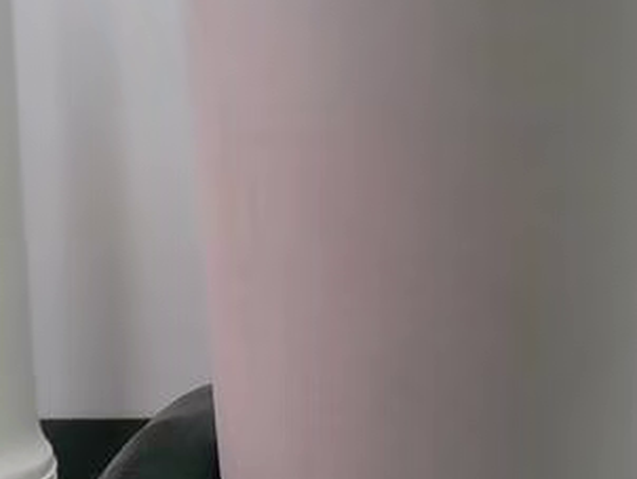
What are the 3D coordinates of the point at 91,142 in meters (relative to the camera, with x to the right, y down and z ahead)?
(-0.122, -0.051, 0.466)

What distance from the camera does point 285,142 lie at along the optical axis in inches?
2.21

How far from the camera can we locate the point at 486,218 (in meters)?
0.05

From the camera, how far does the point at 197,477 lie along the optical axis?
6.7 centimetres

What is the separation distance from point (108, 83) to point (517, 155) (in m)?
0.44

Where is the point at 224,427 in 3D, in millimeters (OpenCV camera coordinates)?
(-7, 15, 65)

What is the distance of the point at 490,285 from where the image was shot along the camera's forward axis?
53 mm

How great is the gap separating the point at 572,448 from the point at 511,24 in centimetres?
2.8

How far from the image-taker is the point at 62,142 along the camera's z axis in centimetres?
46.5

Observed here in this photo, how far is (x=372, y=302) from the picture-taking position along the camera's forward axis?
0.06 m

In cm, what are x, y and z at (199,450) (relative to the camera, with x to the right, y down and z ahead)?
(-1.0, 1.8, 7.0)

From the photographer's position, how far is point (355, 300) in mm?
55

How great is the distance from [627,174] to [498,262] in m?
0.01

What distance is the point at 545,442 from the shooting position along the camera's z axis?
0.180ft

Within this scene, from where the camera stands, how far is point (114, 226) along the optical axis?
0.47 m
